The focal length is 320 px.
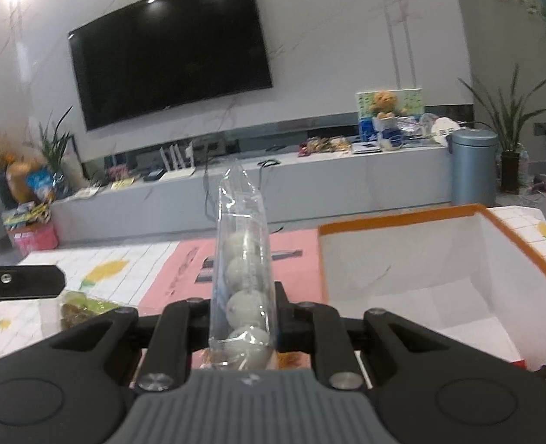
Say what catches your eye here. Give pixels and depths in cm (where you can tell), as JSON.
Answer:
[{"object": "blue bin", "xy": [472, 166], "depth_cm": 125.8}, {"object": "grey TV bench", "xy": [300, 179], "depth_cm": 156.0}, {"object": "orange-rimmed white box", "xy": [400, 218], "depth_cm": 34.9}, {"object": "green-brown snack packet", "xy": [77, 309]}]

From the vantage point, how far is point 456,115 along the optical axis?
62.46 inches

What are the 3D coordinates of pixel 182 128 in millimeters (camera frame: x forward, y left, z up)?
(1771, 523, 543)

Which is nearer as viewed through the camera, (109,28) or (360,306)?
(360,306)

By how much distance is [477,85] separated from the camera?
4.884 ft

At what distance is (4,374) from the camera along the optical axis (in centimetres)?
4.5

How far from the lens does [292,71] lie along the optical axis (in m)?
1.590

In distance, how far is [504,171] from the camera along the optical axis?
4.741ft

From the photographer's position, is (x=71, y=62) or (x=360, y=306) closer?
(x=360, y=306)

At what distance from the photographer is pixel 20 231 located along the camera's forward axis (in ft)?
5.551

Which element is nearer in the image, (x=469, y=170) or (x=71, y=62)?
(x=469, y=170)

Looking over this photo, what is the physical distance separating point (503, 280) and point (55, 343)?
383mm

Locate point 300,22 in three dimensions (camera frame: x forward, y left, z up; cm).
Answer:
(147.0, -15.7, 104.2)

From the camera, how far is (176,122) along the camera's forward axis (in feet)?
5.761

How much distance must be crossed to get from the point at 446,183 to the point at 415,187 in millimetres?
172

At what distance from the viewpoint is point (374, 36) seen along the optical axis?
1463 mm

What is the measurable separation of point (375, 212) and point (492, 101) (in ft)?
3.394

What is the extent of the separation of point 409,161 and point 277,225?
2.420 feet
